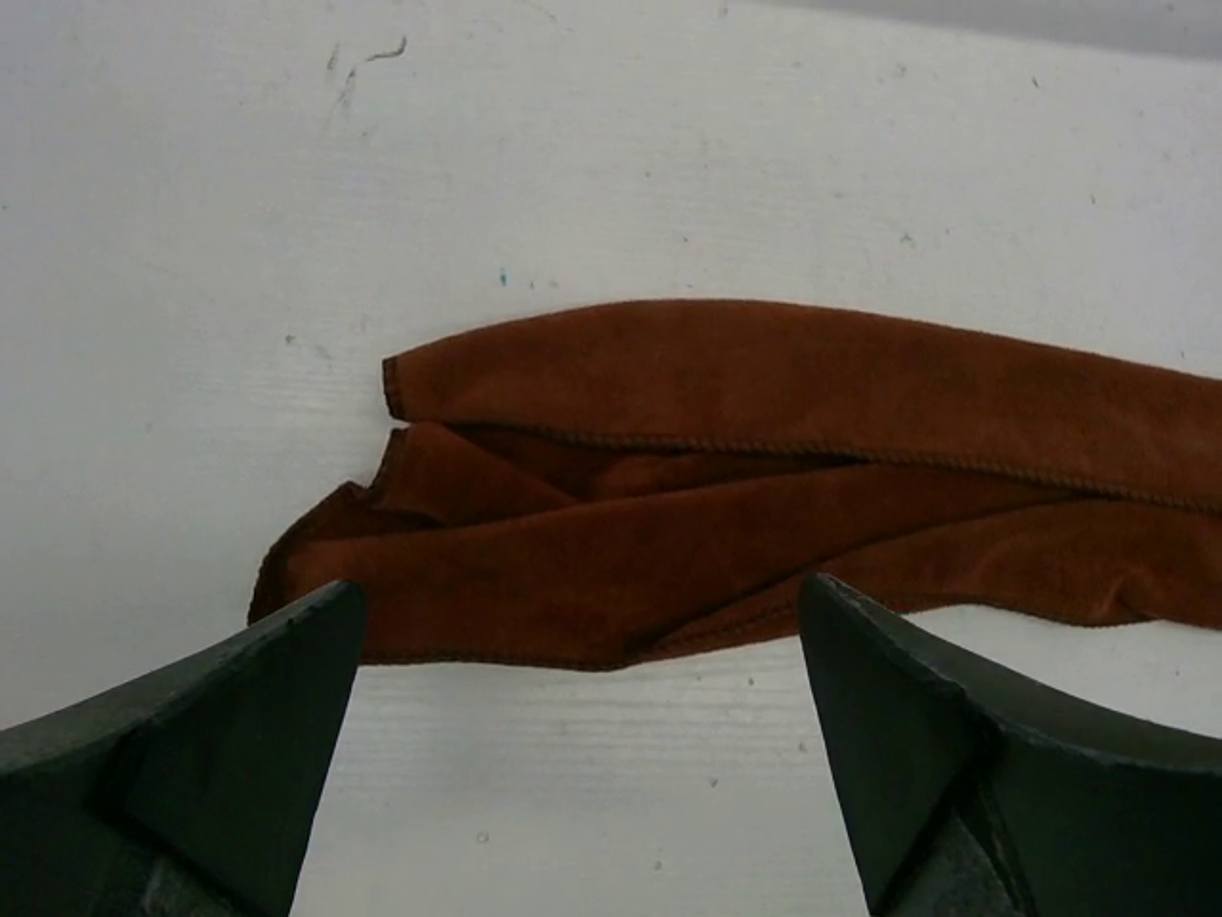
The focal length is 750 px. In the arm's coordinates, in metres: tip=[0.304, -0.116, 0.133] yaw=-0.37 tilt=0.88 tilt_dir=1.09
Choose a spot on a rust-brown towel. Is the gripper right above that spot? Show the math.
Rust-brown towel: pixel (613, 486)
Spot straight below the gripper: (551, 544)
Error right in the image ≈ 0.021 m
Error up in the image ≈ 0.020 m
Image right, in the arm's axes = (cos(yaw), sin(yaw)) = (cos(-0.37), sin(-0.37)) = (0.932, -0.362)
Image up, in the arm's axes = (-sin(yaw), cos(yaw)) = (0.362, 0.932)
Move = error right * image right + error up * image up = 0.021 * (0.932, -0.362) + 0.020 * (0.362, 0.932) = (0.027, 0.011) m
New position = tip + move = (0.304, -0.116) + (0.027, 0.011) = (0.331, -0.105) m
Length of the move = sqrt(0.027^2 + 0.011^2) = 0.029 m
Lined up (within 0.02 m)? 0.029 >= 0.02, so no
